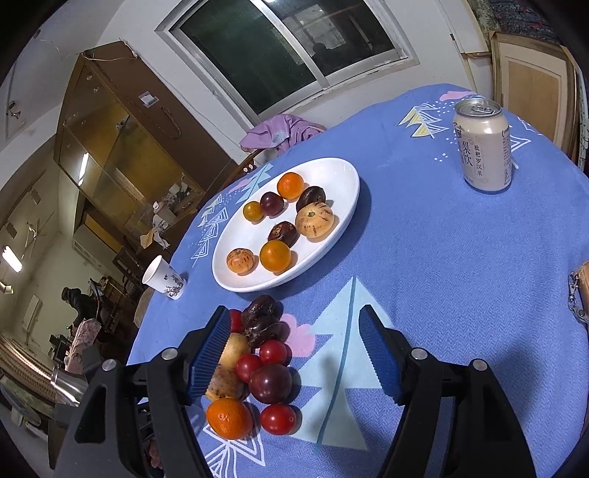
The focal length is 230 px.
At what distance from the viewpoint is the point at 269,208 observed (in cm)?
36.7

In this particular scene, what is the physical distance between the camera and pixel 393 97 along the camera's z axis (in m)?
0.99

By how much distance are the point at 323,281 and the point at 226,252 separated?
199mm

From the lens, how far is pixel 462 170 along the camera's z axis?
198mm

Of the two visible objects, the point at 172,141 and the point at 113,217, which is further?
the point at 113,217

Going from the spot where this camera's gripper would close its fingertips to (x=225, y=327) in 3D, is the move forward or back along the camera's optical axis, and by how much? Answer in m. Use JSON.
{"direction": "back", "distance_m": 0.024}

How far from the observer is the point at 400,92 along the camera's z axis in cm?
95.8

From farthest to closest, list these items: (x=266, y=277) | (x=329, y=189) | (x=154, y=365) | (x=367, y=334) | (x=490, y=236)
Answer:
(x=329, y=189) > (x=266, y=277) > (x=490, y=236) > (x=367, y=334) > (x=154, y=365)

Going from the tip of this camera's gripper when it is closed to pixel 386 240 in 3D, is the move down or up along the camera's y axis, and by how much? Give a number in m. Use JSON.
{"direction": "up", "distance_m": 0.047}

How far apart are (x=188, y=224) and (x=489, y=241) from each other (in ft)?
4.49

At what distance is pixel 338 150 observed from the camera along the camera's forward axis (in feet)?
1.37

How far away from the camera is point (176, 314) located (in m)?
0.40

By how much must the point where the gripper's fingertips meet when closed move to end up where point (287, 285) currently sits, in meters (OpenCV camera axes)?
(-0.012, 0.005, 0.145)

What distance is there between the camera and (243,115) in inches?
52.47

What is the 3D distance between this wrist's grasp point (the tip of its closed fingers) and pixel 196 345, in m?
0.07

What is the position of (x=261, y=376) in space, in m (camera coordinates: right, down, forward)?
(-0.030, 0.107, 0.170)

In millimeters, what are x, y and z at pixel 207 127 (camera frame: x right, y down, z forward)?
(-609, -852, 1313)

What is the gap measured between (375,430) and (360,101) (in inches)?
55.61

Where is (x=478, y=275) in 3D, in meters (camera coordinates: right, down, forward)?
(0.154, 0.021, 0.145)

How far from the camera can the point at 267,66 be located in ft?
3.56

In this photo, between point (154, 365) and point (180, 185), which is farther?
point (180, 185)

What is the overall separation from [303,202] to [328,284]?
113 mm

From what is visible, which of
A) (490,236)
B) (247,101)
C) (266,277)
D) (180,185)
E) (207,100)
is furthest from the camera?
(180,185)

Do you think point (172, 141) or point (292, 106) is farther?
point (292, 106)

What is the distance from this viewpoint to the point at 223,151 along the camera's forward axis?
143.9cm

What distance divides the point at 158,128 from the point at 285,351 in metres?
1.36

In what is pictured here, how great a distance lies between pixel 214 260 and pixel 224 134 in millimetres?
1341
